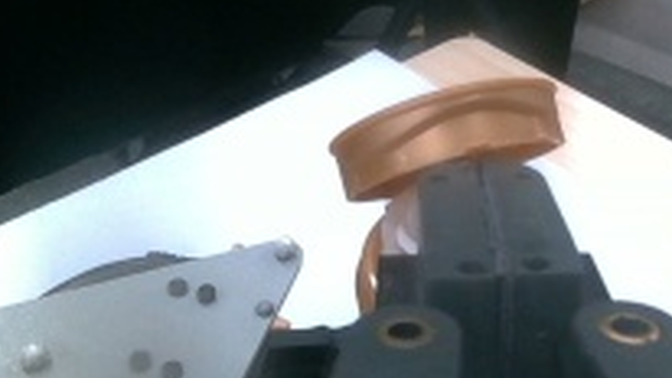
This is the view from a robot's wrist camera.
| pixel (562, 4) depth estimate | 145.4 centimeters |
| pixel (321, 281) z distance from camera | 42.9 centimeters |
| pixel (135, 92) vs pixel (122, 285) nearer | Pixel (122, 285) |
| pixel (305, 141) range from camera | 53.7 centimeters |
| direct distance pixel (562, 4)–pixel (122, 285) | 145.5 centimeters |
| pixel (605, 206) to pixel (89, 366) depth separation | 28.8 centimeters |
